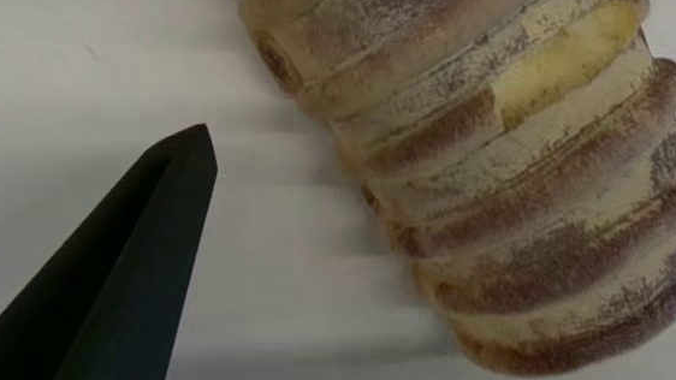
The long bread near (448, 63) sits 124 mm from the camera.
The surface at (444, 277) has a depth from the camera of 143 mm.
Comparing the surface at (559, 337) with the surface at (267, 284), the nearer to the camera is the surface at (559, 337).
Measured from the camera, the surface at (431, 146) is 126 mm away.
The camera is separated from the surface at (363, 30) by 127 mm.
